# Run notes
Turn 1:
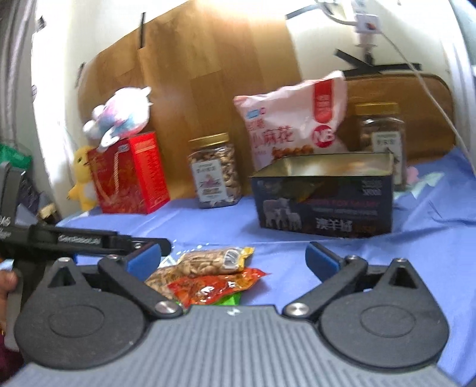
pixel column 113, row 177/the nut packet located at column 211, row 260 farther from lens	pixel column 113, row 177
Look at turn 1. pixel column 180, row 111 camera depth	54.6 centimeters
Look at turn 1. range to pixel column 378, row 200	21.1 centimeters
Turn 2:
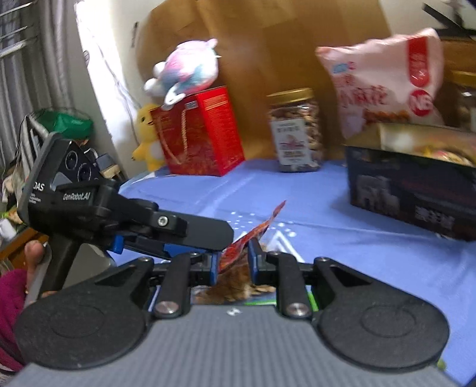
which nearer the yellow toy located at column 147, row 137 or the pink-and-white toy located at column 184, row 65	the pink-and-white toy
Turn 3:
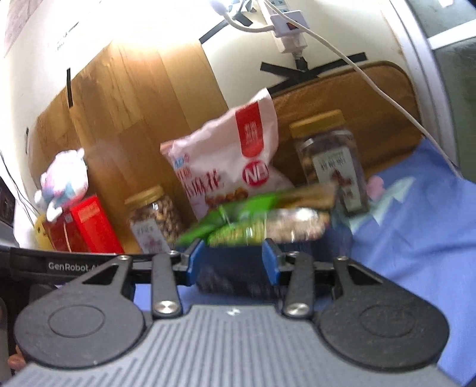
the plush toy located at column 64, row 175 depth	41.8 centimeters
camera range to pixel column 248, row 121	35.7 centimeters
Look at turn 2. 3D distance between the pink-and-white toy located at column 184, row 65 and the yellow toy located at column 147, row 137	28.2 centimeters
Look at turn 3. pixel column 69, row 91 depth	46.4 centimeters
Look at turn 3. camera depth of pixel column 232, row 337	4.3 centimeters
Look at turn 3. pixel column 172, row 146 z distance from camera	42.8 centimeters
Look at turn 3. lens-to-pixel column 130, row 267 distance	8.0 centimeters
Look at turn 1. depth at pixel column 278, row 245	27.1 centimeters
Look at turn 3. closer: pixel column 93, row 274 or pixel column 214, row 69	pixel column 93, row 274
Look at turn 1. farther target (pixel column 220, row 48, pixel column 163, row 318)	pixel column 220, row 48
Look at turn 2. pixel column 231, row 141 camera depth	52.2 centimeters
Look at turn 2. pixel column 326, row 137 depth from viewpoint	42.9 centimeters
